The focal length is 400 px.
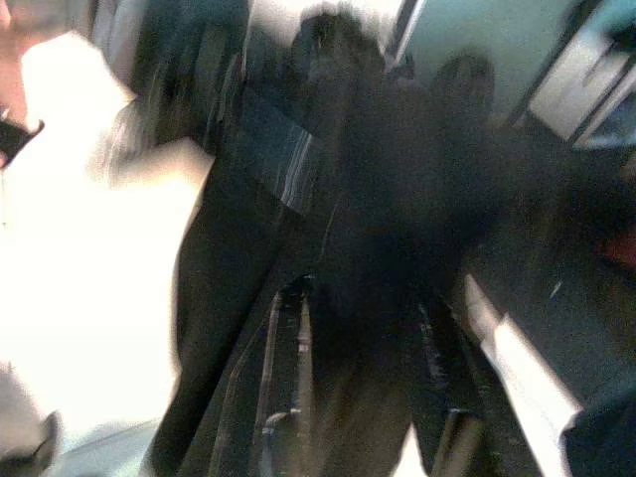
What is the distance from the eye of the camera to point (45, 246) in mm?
887

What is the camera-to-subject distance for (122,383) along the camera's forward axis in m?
0.77

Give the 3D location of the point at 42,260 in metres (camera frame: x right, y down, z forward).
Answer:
(-0.605, 0.061, 0.870)

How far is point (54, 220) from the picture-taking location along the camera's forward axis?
92.6 centimetres

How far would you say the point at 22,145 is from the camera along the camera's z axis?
1.00m

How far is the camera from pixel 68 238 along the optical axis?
2.985ft

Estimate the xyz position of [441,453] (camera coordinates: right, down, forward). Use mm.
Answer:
(21, 38, 68)

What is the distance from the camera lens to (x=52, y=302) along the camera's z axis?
0.83 m

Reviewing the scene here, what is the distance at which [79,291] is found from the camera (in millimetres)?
854

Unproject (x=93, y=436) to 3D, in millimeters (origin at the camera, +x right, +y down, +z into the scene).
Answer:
(-399, 362, 706)

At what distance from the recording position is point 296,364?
7.7 centimetres

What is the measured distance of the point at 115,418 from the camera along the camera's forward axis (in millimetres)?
732
